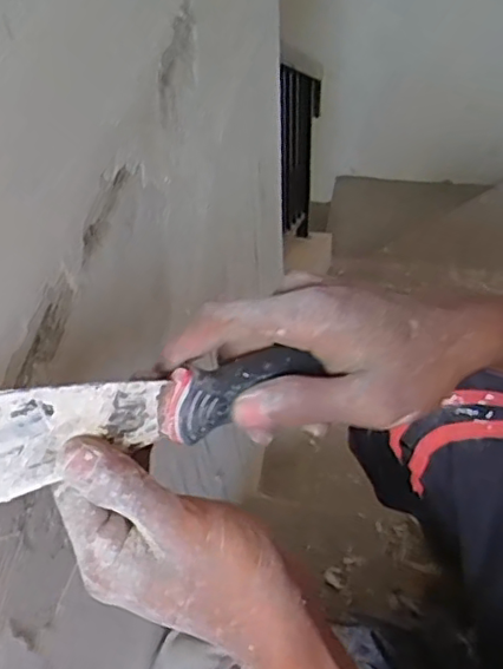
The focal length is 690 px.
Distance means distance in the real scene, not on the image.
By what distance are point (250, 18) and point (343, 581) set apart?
641mm

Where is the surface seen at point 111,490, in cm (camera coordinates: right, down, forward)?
(-5.3, 5.9, 25.6)

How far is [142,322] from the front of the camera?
43.5cm

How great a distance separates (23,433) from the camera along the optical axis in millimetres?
238

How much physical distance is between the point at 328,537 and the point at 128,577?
65.1 cm

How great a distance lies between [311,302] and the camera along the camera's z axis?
0.943ft

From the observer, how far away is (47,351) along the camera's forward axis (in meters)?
0.303

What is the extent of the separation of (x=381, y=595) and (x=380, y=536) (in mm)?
77

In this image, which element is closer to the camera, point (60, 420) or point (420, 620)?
point (60, 420)

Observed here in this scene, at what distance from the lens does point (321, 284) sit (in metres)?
0.300

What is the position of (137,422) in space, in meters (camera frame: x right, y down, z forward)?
(-0.046, 0.035, 0.271)

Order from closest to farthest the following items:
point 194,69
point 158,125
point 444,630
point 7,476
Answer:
1. point 7,476
2. point 158,125
3. point 194,69
4. point 444,630

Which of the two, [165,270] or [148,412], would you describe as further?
[165,270]

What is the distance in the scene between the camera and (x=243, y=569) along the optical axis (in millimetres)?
260

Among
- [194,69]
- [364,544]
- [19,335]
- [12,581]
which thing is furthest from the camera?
[364,544]

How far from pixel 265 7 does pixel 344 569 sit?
64.6 centimetres

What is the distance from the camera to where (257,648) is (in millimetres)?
264

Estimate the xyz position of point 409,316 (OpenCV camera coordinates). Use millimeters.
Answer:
(68, -8, 304)

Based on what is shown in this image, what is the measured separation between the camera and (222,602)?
0.259m

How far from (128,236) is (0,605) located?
20.2 centimetres

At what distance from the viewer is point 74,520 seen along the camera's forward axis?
26.3cm

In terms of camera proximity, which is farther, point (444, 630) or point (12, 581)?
point (444, 630)

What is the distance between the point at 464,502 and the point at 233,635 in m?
0.305
